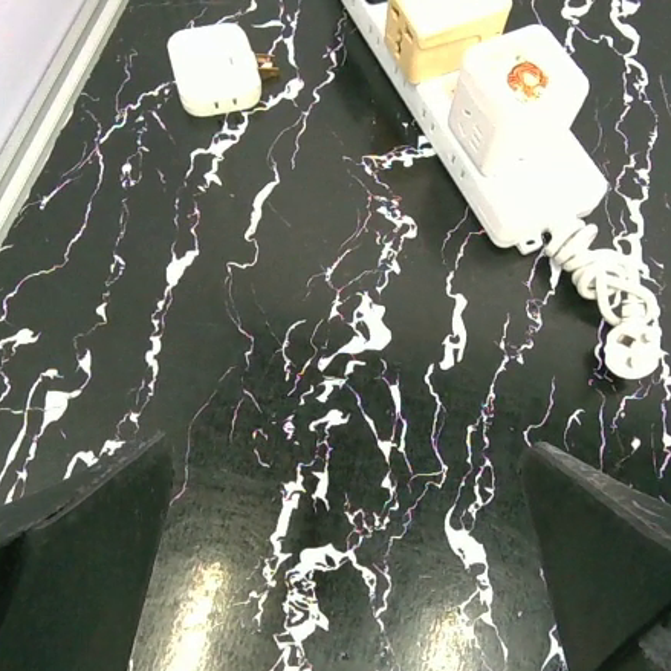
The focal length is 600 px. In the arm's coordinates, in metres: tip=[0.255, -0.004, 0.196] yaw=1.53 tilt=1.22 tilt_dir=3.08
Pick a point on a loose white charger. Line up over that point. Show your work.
Loose white charger: at (216, 68)
Where the gripper would land: (329, 528)
Gap right in the picture ≈ -0.088 m
Gap up in the picture ≈ 0.304 m
Picture right, in the arm's axes = (cos(yaw), sin(yaw)) = (cos(1.53), sin(1.53)) = (0.041, 0.999)
Picture up, in the arm's axes = (-sin(yaw), cos(yaw)) = (-0.999, 0.041)
Move = gap right × picture right + gap up × picture up = -0.088 × (0.041, 0.999) + 0.304 × (-0.999, 0.041) = (-0.307, -0.075) m
New position = tip + move = (0.255, -0.004) + (-0.307, -0.075) = (-0.052, -0.079) m
Distance to move = √((-0.307)² + (-0.075)²) = 0.316 m
Lined up already (within 0.02 m)? 0.316 ≥ 0.02, so no
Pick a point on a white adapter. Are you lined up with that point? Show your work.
White adapter: at (515, 100)
Where the gripper would land: (329, 528)
Gap right in the picture ≈ 0.092 m
Gap up in the picture ≈ 0.219 m
Picture right, in the arm's axes = (cos(yaw), sin(yaw)) = (cos(1.53), sin(1.53)) = (0.041, 0.999)
Picture up, in the arm's axes = (-sin(yaw), cos(yaw)) = (-0.999, 0.041)
Move = gap right × picture right + gap up × picture up = 0.092 × (0.041, 0.999) + 0.219 × (-0.999, 0.041) = (-0.215, 0.101) m
New position = tip + move = (0.255, -0.004) + (-0.215, 0.101) = (0.040, 0.097) m
Distance to move = √((-0.215)² + 0.101²) = 0.238 m
Lined up (within 0.02 m)? 0.238 ≥ 0.02, so no
